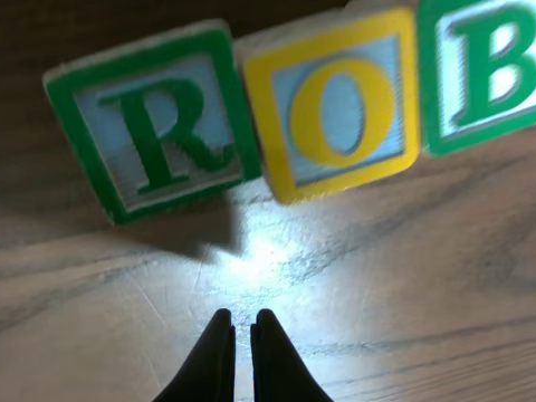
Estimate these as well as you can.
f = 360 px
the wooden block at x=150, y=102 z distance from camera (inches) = 2.3
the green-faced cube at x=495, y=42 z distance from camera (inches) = 2.5
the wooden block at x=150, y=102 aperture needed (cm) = 3.0
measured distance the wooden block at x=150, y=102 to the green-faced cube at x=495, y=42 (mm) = 61
